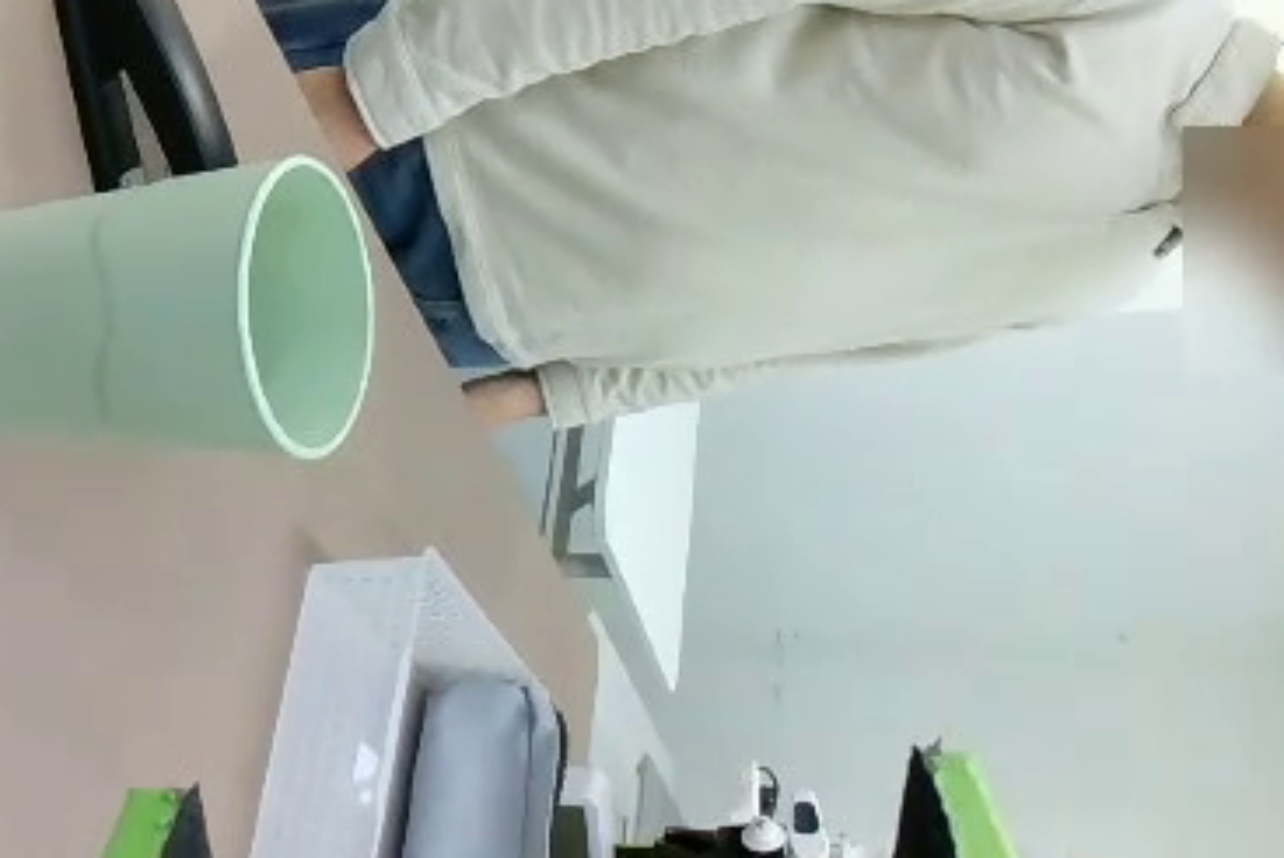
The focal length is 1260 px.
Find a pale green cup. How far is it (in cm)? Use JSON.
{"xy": [190, 309], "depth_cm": 32.5}
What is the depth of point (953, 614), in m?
3.949
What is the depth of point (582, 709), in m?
1.323
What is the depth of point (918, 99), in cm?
79.4
